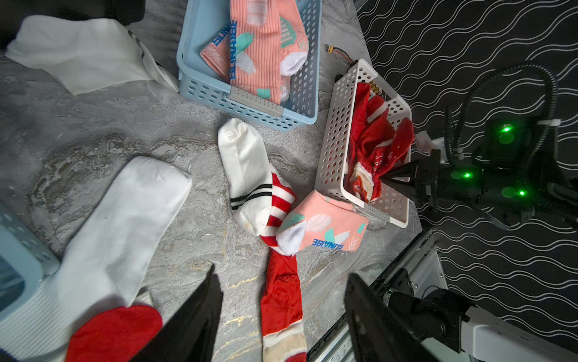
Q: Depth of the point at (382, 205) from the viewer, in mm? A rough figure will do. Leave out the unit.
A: 481
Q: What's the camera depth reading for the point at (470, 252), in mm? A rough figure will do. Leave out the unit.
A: 565
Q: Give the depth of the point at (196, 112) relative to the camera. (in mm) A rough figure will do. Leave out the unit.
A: 314
